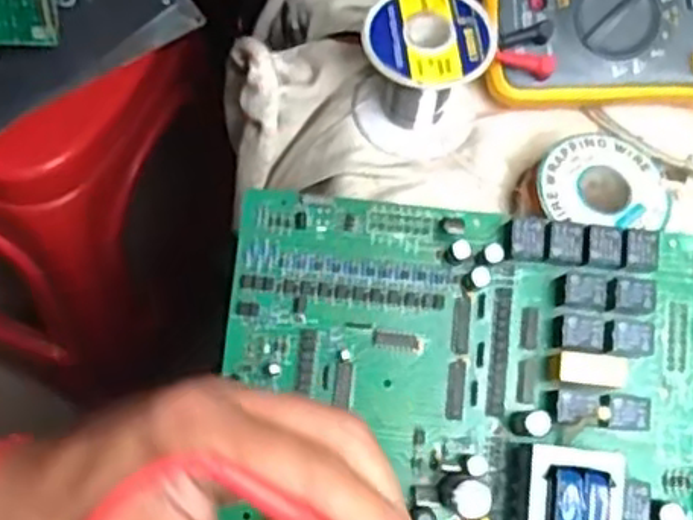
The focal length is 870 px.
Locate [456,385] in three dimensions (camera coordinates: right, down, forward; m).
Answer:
(0.051, 0.059, 0.412)

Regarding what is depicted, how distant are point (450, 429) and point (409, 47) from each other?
0.185 meters

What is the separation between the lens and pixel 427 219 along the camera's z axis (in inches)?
16.67

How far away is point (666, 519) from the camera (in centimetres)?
39.0

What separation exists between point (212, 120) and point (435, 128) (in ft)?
1.159

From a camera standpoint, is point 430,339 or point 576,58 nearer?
point 430,339

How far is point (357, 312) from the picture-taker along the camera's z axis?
1.359ft

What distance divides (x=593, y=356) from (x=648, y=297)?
0.136ft

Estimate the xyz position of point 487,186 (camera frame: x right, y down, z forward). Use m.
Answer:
(0.074, -0.039, 0.469)

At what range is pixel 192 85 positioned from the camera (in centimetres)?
77.7

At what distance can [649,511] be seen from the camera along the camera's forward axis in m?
0.395

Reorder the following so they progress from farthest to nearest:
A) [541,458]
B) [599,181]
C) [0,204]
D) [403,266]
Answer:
1. [0,204]
2. [599,181]
3. [403,266]
4. [541,458]

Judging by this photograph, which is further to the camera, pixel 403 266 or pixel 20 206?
pixel 20 206

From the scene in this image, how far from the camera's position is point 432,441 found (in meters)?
0.405

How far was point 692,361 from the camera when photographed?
1.384ft

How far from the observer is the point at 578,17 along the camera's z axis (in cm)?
47.8

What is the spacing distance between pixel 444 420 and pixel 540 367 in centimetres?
5.2

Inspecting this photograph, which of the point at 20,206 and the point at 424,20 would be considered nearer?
the point at 424,20

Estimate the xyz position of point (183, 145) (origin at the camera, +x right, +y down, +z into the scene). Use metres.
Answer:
(-0.152, -0.107, 0.800)

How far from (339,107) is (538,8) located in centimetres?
11.9

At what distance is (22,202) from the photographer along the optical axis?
70.4cm

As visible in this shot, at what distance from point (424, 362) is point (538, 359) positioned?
5.4cm

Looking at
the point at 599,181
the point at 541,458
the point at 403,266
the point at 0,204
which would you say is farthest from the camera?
the point at 0,204
